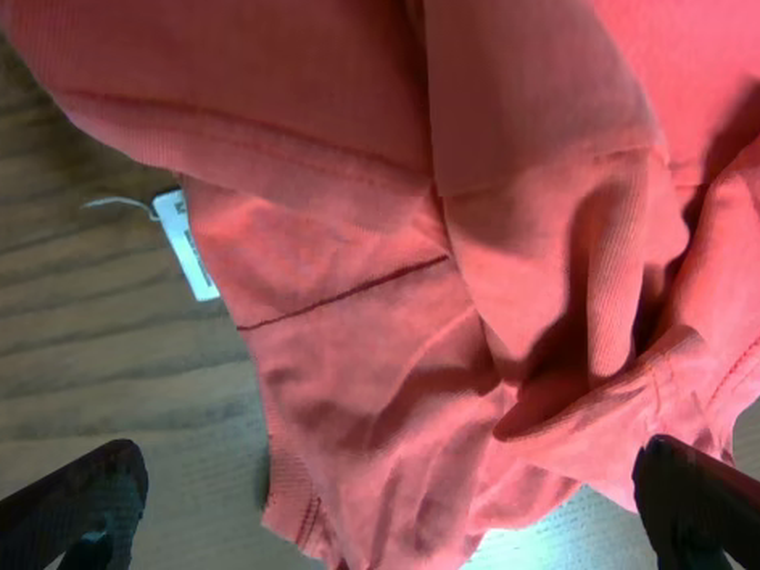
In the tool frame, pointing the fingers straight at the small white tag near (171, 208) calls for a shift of 6.0 cm to the left and 2.7 cm up.
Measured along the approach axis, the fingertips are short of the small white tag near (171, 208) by 6.7 cm.
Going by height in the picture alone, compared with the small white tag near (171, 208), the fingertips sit lower.
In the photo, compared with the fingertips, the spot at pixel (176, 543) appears lower.
